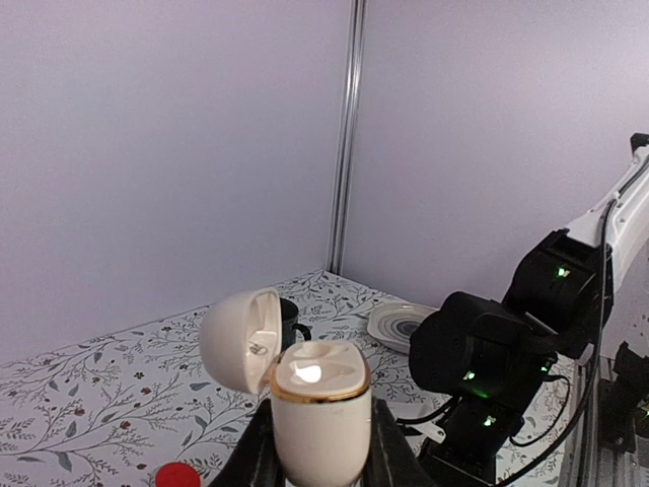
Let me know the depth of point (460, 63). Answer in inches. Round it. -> I'd say 27 inches.
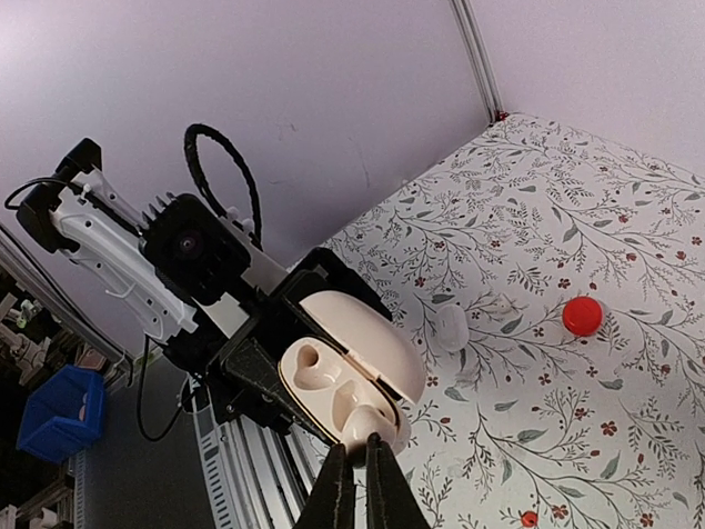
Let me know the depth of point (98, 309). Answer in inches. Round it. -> I'd say 26 inches.
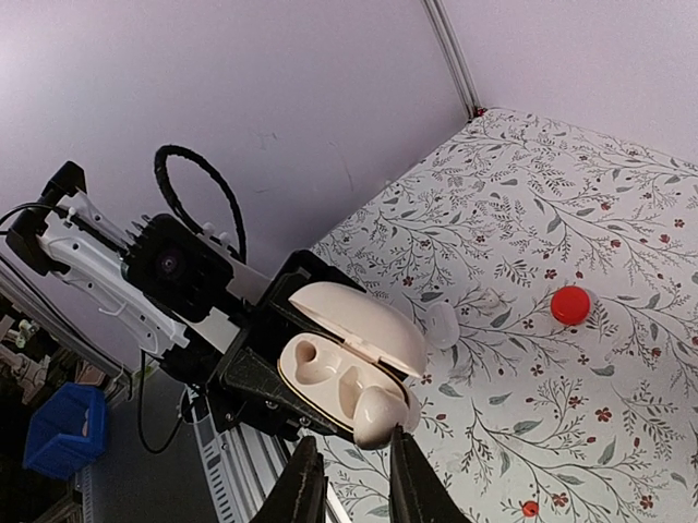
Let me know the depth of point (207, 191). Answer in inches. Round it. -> I'd say 26 inches.
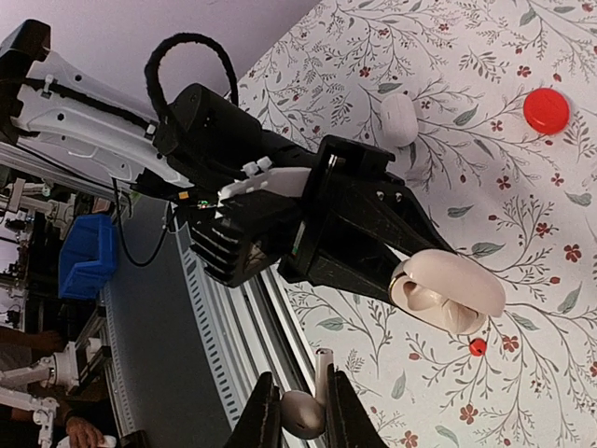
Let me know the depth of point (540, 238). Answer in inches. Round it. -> I'd say 9 inches.
